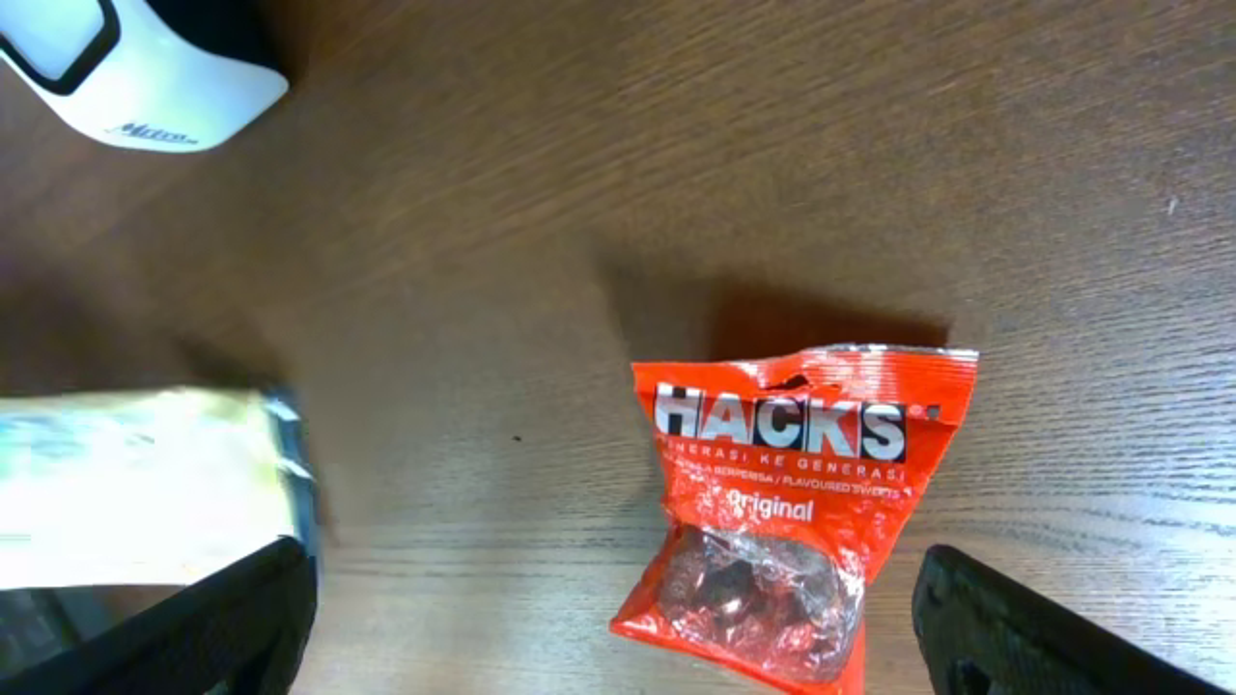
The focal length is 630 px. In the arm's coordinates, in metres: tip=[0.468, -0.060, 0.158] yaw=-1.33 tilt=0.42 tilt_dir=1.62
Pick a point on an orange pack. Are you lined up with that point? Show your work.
Orange pack: at (804, 435)
Spot straight below the gripper: (788, 302)
Offset right in the image ~ 0.014 m
Offset up in the image ~ -0.033 m
Image right, in the arm's axes = (cos(yaw), sin(yaw)) = (cos(-1.33), sin(-1.33)) = (0.238, -0.971)
Image up, in the arm's axes = (-sin(yaw), cos(yaw)) = (0.971, 0.238)
Move = offset right * image right + offset up * image up = 0.014 * (0.238, -0.971) + (-0.033) * (0.971, 0.238) = (-0.029, -0.021) m
Target = tip + move = (0.468, -0.060) + (-0.029, -0.021) = (0.439, -0.081) m
Distance to move = sqrt((-0.029)**2 + (-0.021)**2) = 0.036 m
Lined up (within 0.02 m)? 0.036 >= 0.02, so no
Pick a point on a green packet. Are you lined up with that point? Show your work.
Green packet: at (157, 479)
Spot straight below the gripper: (788, 302)
Offset right in the image ~ -0.378 m
Offset up in the image ~ -0.154 m
Image right, in the arm's axes = (cos(yaw), sin(yaw)) = (cos(-1.33), sin(-1.33)) = (0.238, -0.971)
Image up, in the arm's axes = (-sin(yaw), cos(yaw)) = (0.971, 0.238)
Move = offset right * image right + offset up * image up = -0.378 * (0.238, -0.971) + (-0.154) * (0.971, 0.238) = (-0.239, 0.330) m
Target = tip + move = (0.468, -0.060) + (-0.239, 0.330) = (0.229, 0.270) m
Distance to move = sqrt((-0.239)**2 + 0.330**2) = 0.407 m
Lined up (within 0.02 m)? 0.407 >= 0.02, so no
